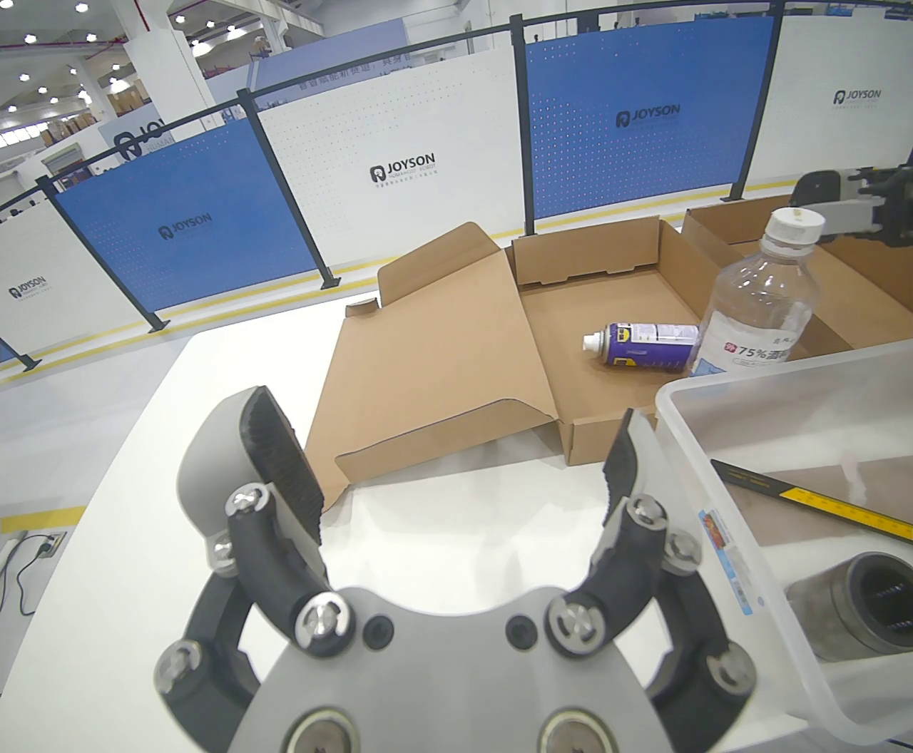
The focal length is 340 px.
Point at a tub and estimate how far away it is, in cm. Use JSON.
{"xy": [713, 400], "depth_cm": 23.4}
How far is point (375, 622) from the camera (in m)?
0.063
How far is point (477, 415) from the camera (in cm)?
25.9
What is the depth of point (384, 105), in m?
1.814
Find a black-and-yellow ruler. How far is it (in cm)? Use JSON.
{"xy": [806, 498], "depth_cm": 24.3}
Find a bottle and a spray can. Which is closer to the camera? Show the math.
Bottle: at (760, 314), depth ≈ 22.0 cm
Spray can: at (643, 344), depth ≈ 33.9 cm
Comparison: 22.0 < 33.9
Answer: bottle
